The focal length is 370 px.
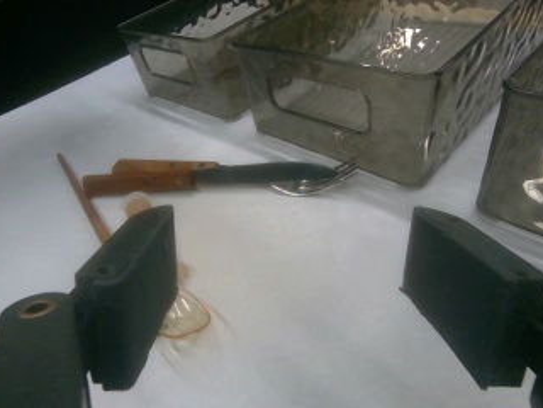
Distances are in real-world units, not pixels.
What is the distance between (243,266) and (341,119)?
0.16 m

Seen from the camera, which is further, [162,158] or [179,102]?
[179,102]

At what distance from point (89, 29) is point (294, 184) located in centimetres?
78.7

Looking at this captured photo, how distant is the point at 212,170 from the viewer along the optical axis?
0.27m

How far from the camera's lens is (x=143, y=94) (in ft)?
1.39

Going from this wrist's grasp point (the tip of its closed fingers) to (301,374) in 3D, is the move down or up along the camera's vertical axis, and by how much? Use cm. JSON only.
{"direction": "down", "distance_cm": 7.0}

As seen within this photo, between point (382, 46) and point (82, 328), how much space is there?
0.40 m

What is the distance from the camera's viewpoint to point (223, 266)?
22.0cm

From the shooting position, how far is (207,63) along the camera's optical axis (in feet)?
0.99

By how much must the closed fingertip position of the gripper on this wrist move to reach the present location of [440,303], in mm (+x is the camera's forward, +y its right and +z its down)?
(-26, 35, 17)

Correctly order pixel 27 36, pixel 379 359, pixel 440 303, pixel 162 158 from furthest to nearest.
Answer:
pixel 27 36, pixel 162 158, pixel 379 359, pixel 440 303

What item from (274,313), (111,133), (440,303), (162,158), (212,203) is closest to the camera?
(440,303)

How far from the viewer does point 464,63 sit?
0.20 metres

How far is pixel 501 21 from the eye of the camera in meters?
0.21

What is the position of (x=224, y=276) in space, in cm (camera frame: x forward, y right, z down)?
(21.4, -2.7, 4.2)

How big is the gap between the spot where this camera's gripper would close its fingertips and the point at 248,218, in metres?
0.13

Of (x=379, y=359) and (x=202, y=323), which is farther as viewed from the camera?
(x=202, y=323)

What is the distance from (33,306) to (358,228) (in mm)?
184

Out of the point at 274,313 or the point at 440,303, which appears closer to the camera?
the point at 440,303

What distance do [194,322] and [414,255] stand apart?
135 mm

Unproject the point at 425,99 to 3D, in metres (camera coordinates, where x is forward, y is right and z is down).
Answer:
(0.192, 0.078, -0.053)

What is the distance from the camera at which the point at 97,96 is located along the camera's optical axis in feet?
1.46

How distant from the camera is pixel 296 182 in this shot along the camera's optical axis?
0.26 meters

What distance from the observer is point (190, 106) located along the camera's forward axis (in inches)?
14.49

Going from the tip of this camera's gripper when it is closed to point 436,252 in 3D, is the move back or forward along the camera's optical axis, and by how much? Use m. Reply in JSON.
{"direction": "back", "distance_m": 0.025}

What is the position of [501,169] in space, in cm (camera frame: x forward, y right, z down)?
(18.6, 11.4, -1.7)

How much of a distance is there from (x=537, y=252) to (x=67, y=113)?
463 mm
